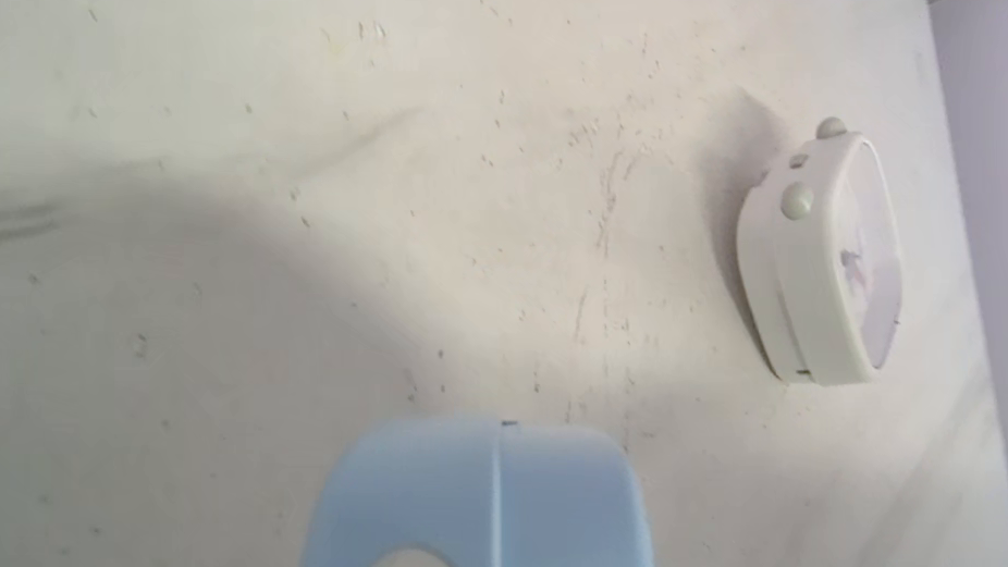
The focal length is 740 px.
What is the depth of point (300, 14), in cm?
19.2
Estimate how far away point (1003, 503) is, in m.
0.542
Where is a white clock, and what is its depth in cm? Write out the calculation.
Pixel: (826, 267)
Edges: (799, 147), (839, 384)
Apparent size = √((839 - 799)² + (384 - 147)²) = 240 px
Actual size ≈ 9.6 cm
Depth = focal length × actual size / apparent size = 740 × 9.6 / 240 = 29.6 cm
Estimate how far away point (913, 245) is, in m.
0.506
